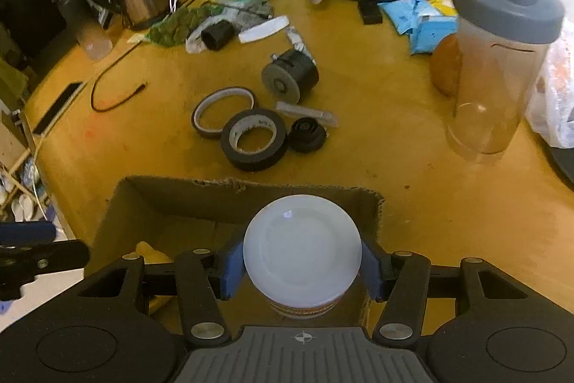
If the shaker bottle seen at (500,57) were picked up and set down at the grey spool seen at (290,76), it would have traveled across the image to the left.
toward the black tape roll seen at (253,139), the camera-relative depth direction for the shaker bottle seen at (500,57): farther
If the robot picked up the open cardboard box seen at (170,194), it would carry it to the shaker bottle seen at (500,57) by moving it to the right in the frame.
